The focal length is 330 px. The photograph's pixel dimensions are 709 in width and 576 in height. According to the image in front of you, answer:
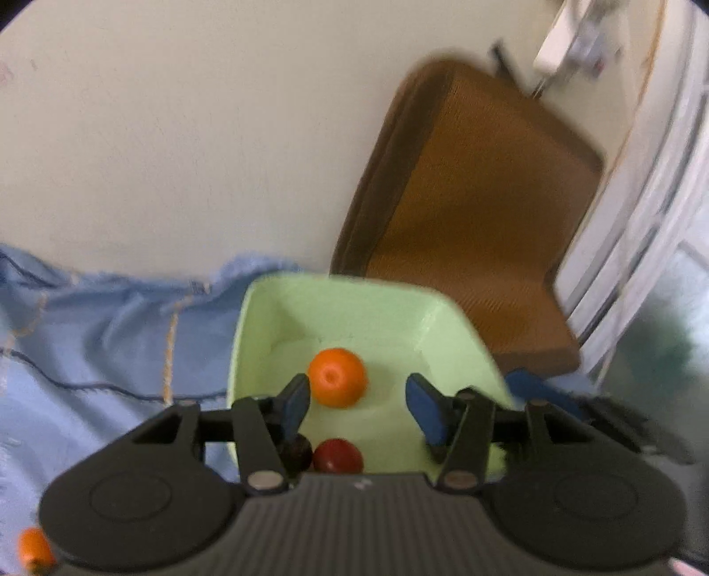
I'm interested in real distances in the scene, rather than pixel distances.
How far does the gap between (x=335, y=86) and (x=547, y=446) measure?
259 mm

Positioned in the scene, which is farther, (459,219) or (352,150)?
(459,219)

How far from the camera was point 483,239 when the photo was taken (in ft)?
1.133

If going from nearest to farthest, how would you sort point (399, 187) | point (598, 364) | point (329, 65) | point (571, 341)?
point (329, 65) < point (399, 187) < point (571, 341) < point (598, 364)

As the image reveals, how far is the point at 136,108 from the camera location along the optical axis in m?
0.166

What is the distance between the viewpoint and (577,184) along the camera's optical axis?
1.130 ft

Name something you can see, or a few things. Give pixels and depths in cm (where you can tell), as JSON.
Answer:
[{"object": "red fruit", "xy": [339, 457]}, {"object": "dark fruit", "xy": [297, 453]}, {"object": "light green square bowl", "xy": [261, 318], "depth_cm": 22.5}]

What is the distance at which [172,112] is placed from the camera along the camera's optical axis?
181 millimetres

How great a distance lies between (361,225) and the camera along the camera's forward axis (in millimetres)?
289

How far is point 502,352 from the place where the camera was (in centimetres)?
32.9

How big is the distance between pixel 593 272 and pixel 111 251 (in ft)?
2.141

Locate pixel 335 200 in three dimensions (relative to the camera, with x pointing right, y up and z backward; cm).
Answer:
(-2.5, 9.2, -28.1)

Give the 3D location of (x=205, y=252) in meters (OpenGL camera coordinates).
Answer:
(-0.141, 0.047, -0.269)

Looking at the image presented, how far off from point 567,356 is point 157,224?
48.5 centimetres

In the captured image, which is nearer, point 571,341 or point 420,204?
point 420,204

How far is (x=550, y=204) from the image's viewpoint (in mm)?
349

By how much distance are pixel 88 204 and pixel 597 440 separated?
0.336 meters

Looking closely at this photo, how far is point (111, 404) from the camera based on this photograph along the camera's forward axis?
16.1 centimetres
